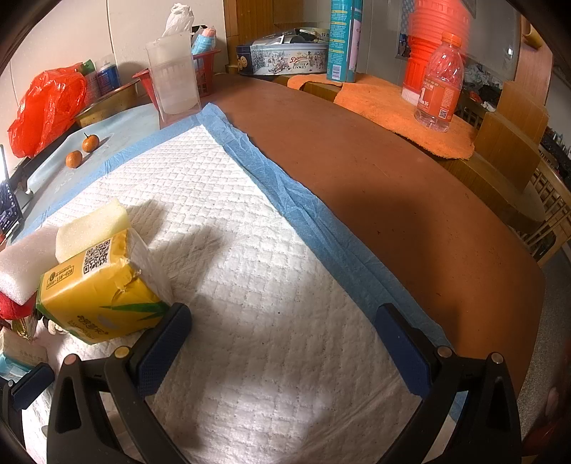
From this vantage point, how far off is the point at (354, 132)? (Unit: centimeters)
About 23.1 cm.
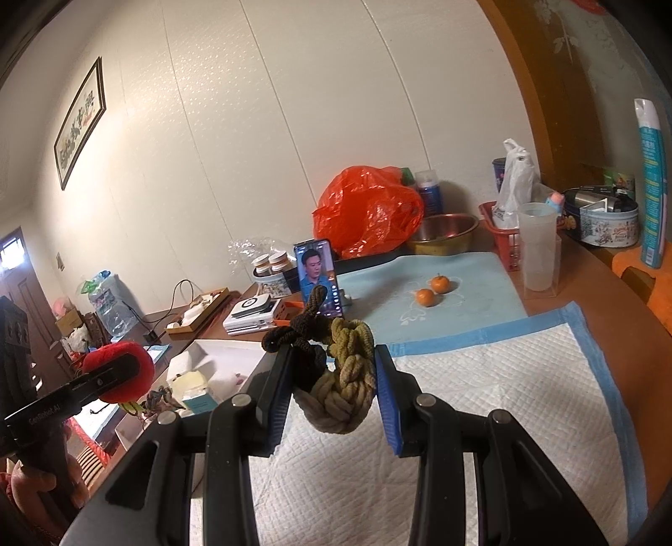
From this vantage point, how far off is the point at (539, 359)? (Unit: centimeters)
About 24.8 cm.
